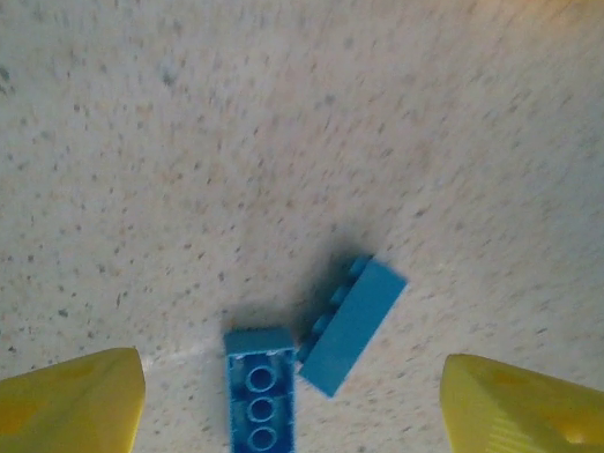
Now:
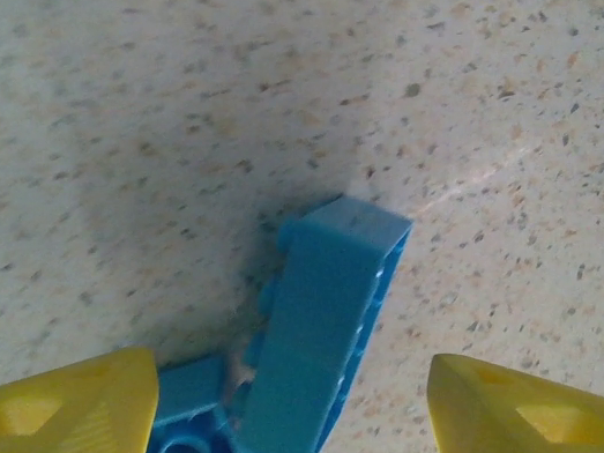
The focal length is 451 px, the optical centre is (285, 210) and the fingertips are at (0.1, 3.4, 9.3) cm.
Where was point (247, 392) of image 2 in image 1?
[313, 346]
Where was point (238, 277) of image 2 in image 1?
[307, 285]
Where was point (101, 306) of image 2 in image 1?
[227, 283]
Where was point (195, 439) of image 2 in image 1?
[271, 369]
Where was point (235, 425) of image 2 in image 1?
[297, 366]
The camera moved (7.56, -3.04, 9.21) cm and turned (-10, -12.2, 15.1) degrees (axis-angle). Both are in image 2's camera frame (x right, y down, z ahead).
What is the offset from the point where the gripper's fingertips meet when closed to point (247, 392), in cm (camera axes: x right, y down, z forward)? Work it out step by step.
Same point in image 1: (313, 346)
Lens distortion: small
Without the rotation = (313, 346) rotated by (10, 12.2, -15.1) degrees = (434, 244)
Parallax in x = 434 - 247 = 187 px
Pixels from centre = 434 - 285 = 149 px
Depth = (focal length * move right - pixels from centre * move ahead) / parallax = (451 * 7.56 - 149 * 9.21) / 187 = (3409.56 - 1372.29) / 187 = 2037.27 / 187 = 10.9 cm
Right of the camera = (x - centre x) * depth / focal length = (247 - 285) * 10.9 / 451 = -0.9 cm
Down from the camera = (y - centre y) * depth / focal length = (392 - 210) * 10.9 / 451 = 4.4 cm
From the fingertips = (right, down, depth) - fingertips = (-0.9, 4.4, 10.9) - (0.1, 3.4, 9.3) = (-1.0, 1.0, 1.6) cm
Between the fingers? maybe
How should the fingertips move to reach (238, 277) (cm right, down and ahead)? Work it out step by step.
Same point in image 1: (307, 285)
Lens distortion: small
Without the rotation = (307, 285) rotated by (10, 12.2, -15.1) degrees = (413, 186)
Parallax in x = 413 - 238 = 175 px
Pixels from centre = 413 - 285 = 128 px
Depth = (focal length * move right - pixels from centre * move ahead) / parallax = (451 * 7.56 - 128 * 9.21) / 175 = (3409.56 - 1178.88) / 175 = 2230.68 / 175 = 12.7 cm
Right of the camera = (x - centre x) * depth / focal length = (238 - 285) * 12.7 / 451 = -1.3 cm
Down from the camera = (y - centre y) * depth / focal length = (277 - 210) * 12.7 / 451 = 1.9 cm
From the fingertips = (right, down, depth) - fingertips = (-1.3, 1.9, 12.7) - (0.1, 3.4, 9.3) = (-1.4, -1.5, 3.4) cm
Between the fingers? no
